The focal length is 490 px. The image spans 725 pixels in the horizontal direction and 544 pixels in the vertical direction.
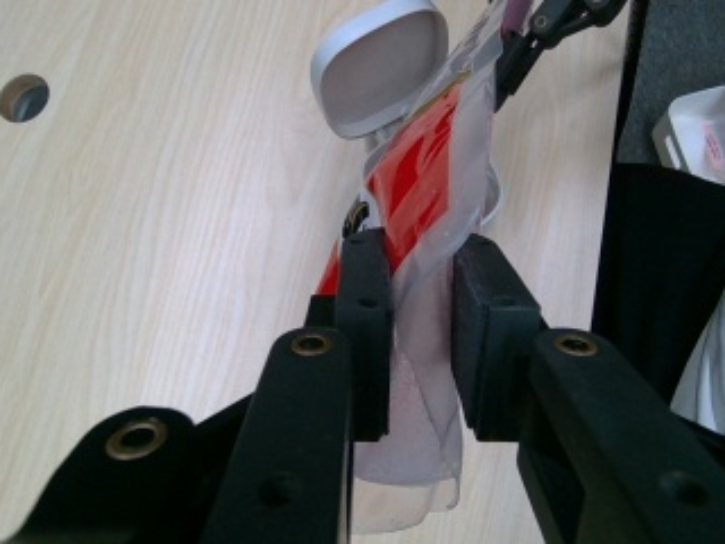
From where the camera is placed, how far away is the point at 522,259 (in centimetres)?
36.9

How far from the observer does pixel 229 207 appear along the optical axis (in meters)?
0.407

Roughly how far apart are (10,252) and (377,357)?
1.463ft

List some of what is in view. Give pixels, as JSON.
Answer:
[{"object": "bag", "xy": [424, 191]}]

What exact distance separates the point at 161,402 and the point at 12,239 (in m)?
0.196

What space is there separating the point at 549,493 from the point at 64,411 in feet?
1.334

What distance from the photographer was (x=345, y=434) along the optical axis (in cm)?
6.0

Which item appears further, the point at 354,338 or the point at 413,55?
the point at 413,55

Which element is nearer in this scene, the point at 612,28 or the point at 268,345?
the point at 268,345

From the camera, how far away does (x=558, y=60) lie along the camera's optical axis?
1.331 ft

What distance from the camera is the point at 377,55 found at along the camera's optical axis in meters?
0.249

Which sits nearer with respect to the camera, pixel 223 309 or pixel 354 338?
pixel 354 338

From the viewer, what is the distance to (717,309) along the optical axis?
0.387 metres

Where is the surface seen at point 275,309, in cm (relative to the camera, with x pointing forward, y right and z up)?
(38.3, -6.7, -2.9)

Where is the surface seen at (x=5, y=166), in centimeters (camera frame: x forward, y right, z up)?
(44.0, -31.1, 9.2)

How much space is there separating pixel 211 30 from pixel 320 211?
0.207m

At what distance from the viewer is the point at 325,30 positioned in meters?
0.437

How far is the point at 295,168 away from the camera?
0.409 meters
